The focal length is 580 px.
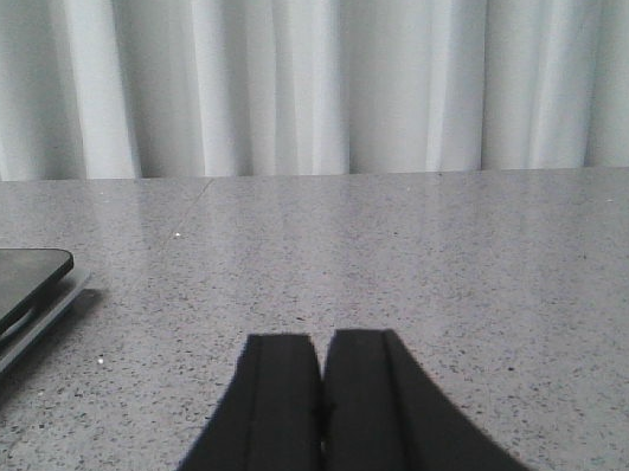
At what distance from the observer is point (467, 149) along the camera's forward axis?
721mm

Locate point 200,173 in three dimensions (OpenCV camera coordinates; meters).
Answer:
(-0.146, -0.080, 0.744)

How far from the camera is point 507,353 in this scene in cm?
33.2

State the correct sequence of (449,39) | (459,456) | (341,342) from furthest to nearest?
(449,39) → (341,342) → (459,456)

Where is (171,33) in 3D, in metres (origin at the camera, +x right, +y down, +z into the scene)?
(-0.172, -0.243, 0.695)

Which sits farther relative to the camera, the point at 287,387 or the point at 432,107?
the point at 432,107

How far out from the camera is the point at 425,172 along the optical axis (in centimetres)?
72.6

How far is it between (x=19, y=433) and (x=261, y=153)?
1.684 feet

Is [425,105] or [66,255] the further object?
[425,105]

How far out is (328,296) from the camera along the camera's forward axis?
1.322 feet

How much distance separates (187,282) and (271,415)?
360 mm

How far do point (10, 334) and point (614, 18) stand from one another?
0.686 meters

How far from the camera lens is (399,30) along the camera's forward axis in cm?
68.3

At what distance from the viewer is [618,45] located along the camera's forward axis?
0.680m

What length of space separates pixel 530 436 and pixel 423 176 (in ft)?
1.537

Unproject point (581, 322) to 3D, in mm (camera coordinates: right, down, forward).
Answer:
(163, 53, 364)

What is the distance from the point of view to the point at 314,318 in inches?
14.67

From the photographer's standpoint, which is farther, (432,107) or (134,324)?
(432,107)

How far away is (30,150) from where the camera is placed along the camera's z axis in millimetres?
723

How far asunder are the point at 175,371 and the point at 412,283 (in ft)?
0.590

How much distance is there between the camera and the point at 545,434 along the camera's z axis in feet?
0.878

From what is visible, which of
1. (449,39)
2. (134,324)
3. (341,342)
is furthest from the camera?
(449,39)

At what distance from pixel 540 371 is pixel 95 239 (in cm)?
38.5
